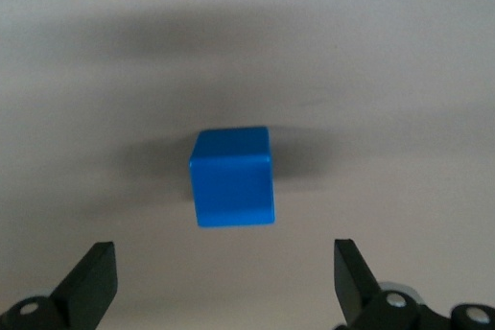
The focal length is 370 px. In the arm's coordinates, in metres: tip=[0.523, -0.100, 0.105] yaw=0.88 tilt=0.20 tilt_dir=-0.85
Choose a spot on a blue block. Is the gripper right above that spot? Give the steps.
Blue block: at (233, 177)
Where the gripper would land: (233, 179)
Offset right in the picture ≈ -0.001 m
Offset up in the picture ≈ 0.001 m
Picture right, in the arm's axes = (cos(yaw), sin(yaw)) = (cos(0.88), sin(0.88)) = (0.637, 0.771)
Picture up, in the arm's axes = (-sin(yaw), cos(yaw)) = (-0.771, 0.637)
Move = offset right × picture right + offset up × picture up = -0.001 × (0.637, 0.771) + 0.001 × (-0.771, 0.637) = (-0.001, 0.000) m
New position = tip + move = (0.523, -0.100) + (-0.001, 0.000) = (0.522, -0.100) m
Distance to move = √((-0.001)² + 0.000²) = 0.001 m
Lined up (within 0.02 m)? 0.001 < 0.02, so yes
